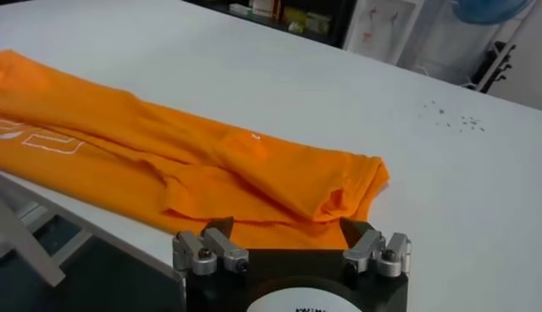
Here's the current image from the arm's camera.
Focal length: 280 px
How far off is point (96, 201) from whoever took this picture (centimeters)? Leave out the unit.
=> 26.4
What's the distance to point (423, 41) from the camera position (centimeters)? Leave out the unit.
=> 168.3
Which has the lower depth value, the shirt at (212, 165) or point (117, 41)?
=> shirt at (212, 165)
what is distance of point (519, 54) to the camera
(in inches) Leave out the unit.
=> 60.8
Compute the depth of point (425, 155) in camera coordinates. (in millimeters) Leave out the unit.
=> 395
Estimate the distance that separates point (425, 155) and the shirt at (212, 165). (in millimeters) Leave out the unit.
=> 298
